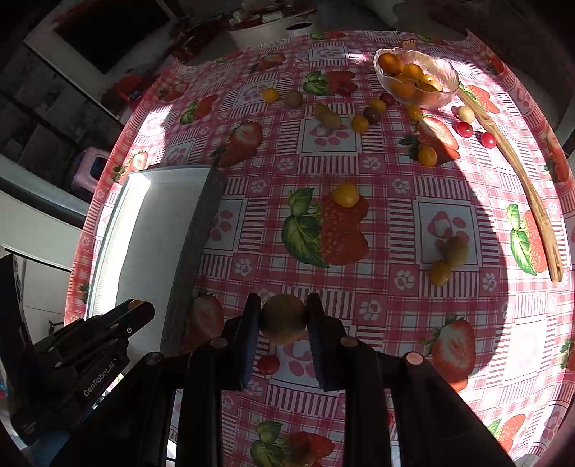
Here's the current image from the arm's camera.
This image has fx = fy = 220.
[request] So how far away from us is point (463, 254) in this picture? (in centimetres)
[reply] It's roughly 14.1 cm from the lens.
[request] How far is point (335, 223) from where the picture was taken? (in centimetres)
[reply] The depth is 20.5 cm.
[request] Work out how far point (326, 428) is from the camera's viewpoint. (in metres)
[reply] The depth is 0.151 m.
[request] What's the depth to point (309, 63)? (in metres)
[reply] It's roughly 0.297 m from the lens.
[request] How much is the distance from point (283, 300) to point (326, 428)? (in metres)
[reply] They're about 0.154 m apart.
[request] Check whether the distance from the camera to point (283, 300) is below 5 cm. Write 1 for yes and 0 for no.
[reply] 0
